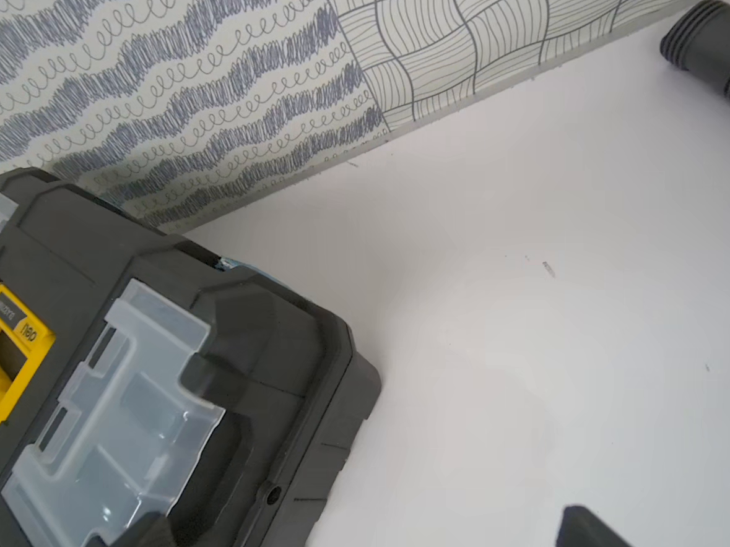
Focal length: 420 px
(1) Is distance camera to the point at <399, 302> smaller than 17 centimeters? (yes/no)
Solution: no
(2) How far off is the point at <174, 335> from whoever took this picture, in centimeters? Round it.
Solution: around 21 centimeters
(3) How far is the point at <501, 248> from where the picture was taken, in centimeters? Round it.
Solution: around 36 centimeters
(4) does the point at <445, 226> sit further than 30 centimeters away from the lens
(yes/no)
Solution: yes
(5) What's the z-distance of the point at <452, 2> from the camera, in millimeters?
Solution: around 380 millimeters
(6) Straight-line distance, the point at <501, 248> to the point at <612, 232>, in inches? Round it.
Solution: around 3 inches
